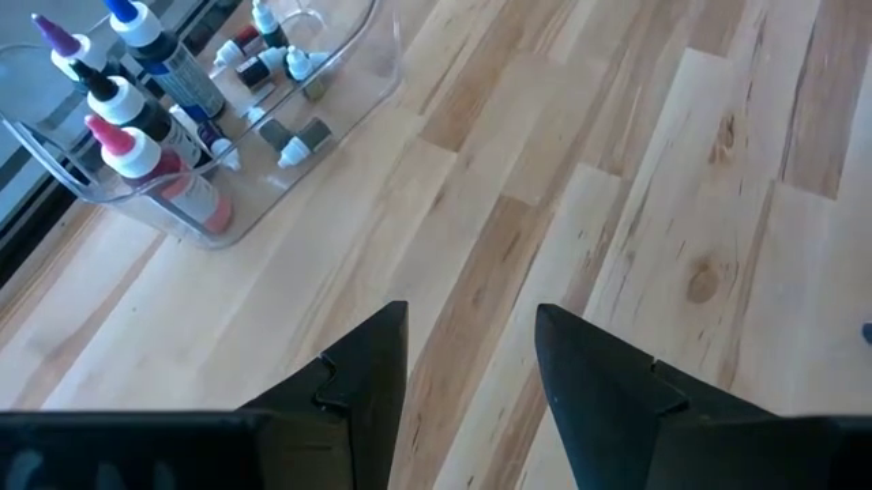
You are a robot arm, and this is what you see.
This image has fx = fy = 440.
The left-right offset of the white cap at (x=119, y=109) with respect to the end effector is 21.1 cm left.
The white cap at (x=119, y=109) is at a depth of 27.4 cm.
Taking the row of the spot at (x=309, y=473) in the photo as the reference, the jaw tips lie above it.
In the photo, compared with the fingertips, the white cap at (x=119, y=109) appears higher.
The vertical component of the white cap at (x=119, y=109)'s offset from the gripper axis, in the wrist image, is 4.4 cm up.
